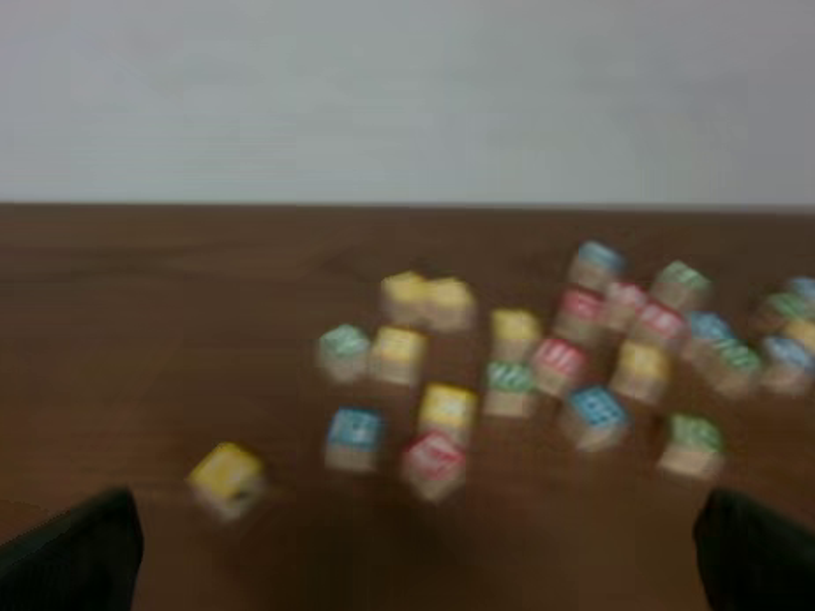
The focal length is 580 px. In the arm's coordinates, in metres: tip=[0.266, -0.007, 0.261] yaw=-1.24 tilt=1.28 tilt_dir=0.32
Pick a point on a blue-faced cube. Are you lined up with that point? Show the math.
Blue-faced cube: at (595, 417)
Spot straight below the gripper: below the picture
Error right in the picture ≈ 0.146 m
Error up in the picture ≈ 0.209 m
Picture right, in the arm's axes = (cos(yaw), sin(yaw)) = (cos(-1.24), sin(-1.24)) = (0.325, -0.946)
Picture up, in the arm's axes = (-sin(yaw), cos(yaw)) = (0.946, 0.325)
Move = error right * picture right + error up * picture up = 0.146 * (0.325, -0.946) + 0.209 * (0.946, 0.325) = (0.245, -0.070) m
New position = tip + move = (0.266, -0.007) + (0.245, -0.070) = (0.511, -0.077) m
Distance to move = sqrt(0.245^2 + (-0.070)^2) = 0.255 m
Lined up (within 0.02 m)? 0.255 >= 0.02, so no
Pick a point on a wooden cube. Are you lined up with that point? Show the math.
Wooden cube: at (226, 482)
Spot straight below the gripper: below the picture
Error right in the picture ≈ -0.102 m
Error up in the picture ≈ 0.146 m
Picture right, in the arm's axes = (cos(yaw), sin(yaw)) = (cos(-1.24), sin(-1.24)) = (0.325, -0.946)
Picture up, in the arm's axes = (-sin(yaw), cos(yaw)) = (0.946, 0.325)
Move = error right * picture right + error up * picture up = -0.102 * (0.325, -0.946) + 0.146 * (0.946, 0.325) = (0.105, 0.144) m
New position = tip + move = (0.266, -0.007) + (0.105, 0.144) = (0.371, 0.137) m
Distance to move = sqrt(0.105^2 + 0.144^2) = 0.178 m
Lined up (within 0.02 m)? 0.178 >= 0.02, so no
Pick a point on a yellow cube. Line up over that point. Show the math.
Yellow cube: at (450, 403)
Spot straight below the gripper: below the picture
Error right in the picture ≈ 0.041 m
Error up in the picture ≈ 0.216 m
Picture right, in the arm's axes = (cos(yaw), sin(yaw)) = (cos(-1.24), sin(-1.24)) = (0.325, -0.946)
Picture up, in the arm's axes = (-sin(yaw), cos(yaw)) = (0.946, 0.325)
Move = error right * picture right + error up * picture up = 0.041 * (0.325, -0.946) + 0.216 * (0.946, 0.325) = (0.218, 0.031) m
New position = tip + move = (0.266, -0.007) + (0.218, 0.031) = (0.484, 0.024) m
Distance to move = sqrt(0.218^2 + 0.031^2) = 0.220 m
Already lined up (within 0.02 m)? 0.220 >= 0.02, so no
